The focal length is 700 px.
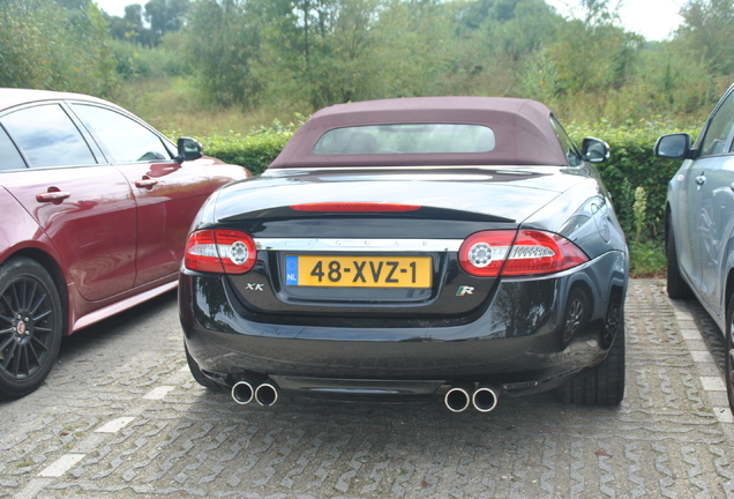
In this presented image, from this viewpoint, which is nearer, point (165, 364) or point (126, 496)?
point (126, 496)

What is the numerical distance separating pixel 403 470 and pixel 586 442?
0.80 meters

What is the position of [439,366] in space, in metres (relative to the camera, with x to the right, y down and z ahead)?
(0.25, 0.41, 2.41)

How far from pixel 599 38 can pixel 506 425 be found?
25475 millimetres

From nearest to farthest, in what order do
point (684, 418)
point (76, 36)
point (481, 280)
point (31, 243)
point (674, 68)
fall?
point (481, 280) → point (684, 418) → point (31, 243) → point (674, 68) → point (76, 36)

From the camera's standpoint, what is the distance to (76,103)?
468 cm

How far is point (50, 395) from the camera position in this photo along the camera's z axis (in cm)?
366

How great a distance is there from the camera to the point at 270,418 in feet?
10.7

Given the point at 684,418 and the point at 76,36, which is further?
the point at 76,36

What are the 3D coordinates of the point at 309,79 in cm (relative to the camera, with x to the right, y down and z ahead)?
(-251, -747, 3053)

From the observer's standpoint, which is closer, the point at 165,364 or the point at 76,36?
the point at 165,364

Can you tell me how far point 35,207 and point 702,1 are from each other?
2381cm

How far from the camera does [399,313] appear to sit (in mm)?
2432

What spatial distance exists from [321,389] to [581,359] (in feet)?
3.21

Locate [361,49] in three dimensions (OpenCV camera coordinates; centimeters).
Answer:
(-23, -896, 3114)

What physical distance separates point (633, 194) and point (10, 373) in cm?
622

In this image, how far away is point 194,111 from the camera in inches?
1382

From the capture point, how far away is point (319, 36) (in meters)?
31.2

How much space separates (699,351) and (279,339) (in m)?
2.78

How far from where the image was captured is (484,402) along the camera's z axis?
8.17ft

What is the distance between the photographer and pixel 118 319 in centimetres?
526

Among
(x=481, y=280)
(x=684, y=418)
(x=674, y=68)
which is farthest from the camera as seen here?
(x=674, y=68)

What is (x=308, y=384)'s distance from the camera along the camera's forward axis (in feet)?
8.41
